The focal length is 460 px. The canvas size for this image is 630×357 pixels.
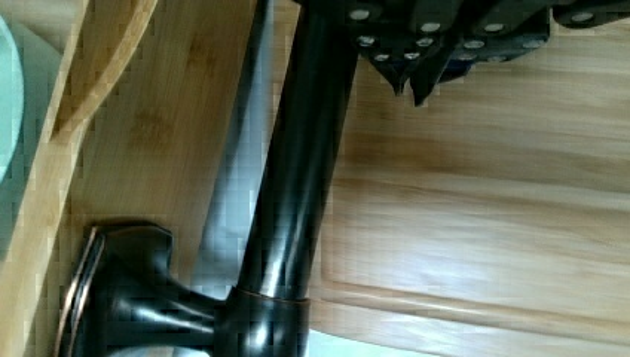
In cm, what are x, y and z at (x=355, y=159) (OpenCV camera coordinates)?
(1.5, -0.6, 21.0)

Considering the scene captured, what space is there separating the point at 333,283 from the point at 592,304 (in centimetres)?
10.7

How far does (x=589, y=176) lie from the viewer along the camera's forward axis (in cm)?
19.5

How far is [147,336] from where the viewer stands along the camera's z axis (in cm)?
12.3

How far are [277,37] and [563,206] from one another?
149 mm

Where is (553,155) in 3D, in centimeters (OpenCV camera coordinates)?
(10.0, -0.8, 19.9)

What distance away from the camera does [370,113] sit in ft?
0.693

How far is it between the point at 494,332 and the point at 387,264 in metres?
0.051

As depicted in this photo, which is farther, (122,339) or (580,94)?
(580,94)

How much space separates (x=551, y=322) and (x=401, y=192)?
3.17 inches

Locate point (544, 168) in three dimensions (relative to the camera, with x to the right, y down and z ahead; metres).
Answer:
(0.096, -0.002, 0.199)

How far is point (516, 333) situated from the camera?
0.190m

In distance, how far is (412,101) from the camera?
0.209 m

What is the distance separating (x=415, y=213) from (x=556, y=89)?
8.2 centimetres

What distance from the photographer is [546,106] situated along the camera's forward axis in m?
0.202

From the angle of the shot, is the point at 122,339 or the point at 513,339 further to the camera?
the point at 513,339

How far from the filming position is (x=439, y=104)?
20.8cm

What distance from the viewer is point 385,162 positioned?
0.208m

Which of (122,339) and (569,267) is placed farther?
(569,267)

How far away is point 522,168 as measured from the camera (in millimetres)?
200

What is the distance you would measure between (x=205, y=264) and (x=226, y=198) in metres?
0.032
